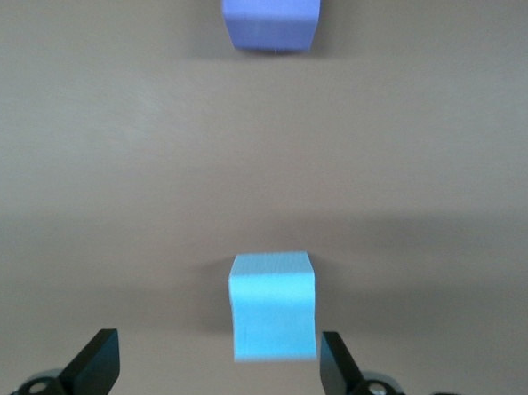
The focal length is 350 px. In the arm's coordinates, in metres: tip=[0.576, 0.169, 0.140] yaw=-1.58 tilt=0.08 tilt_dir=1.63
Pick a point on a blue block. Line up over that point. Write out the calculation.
Blue block: at (272, 284)
Where the gripper would land: (235, 295)
Gap right in the image ≈ 0.023 m
Gap up in the image ≈ 0.007 m
Image right, in the arm's axes = (cos(yaw), sin(yaw)) = (cos(-1.58), sin(-1.58)) = (-0.009, -1.000)
Image up, in the arm's axes = (-sin(yaw), cos(yaw)) = (1.000, -0.009)
Move = gap right · image right + gap up · image up = 0.023 · (-0.009, -1.000) + 0.007 · (1.000, -0.009) = (0.007, -0.023) m
Goal = tip + move = (0.576, 0.169) + (0.007, -0.023) = (0.583, 0.146) m
Distance to move = √(0.007² + (-0.023)²) = 0.024 m
Lined up already (within 0.02 m)? 0.024 ≥ 0.02, so no
